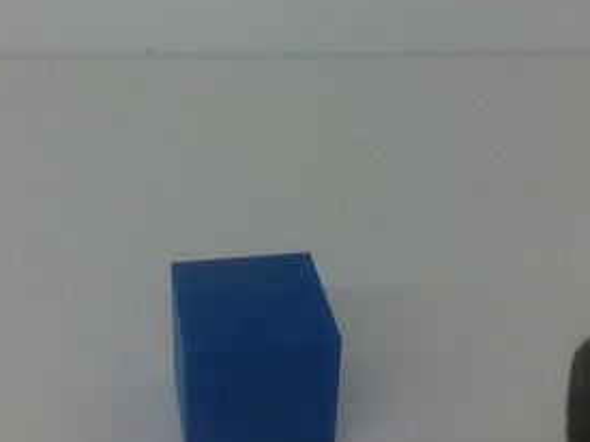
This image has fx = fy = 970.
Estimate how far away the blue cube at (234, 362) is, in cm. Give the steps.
Actual size ≈ 5.3 cm
Edge pixels: (174, 367), (339, 355)
Apparent size = sqrt((339 - 174)^2 + (367 - 355)^2) = 165 px
Distance = focal length * actual size / apparent size = 970 * 5.3 / 165 = 31.2 cm
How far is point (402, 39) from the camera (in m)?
0.639
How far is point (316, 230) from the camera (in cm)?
46.2
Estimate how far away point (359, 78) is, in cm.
62.0
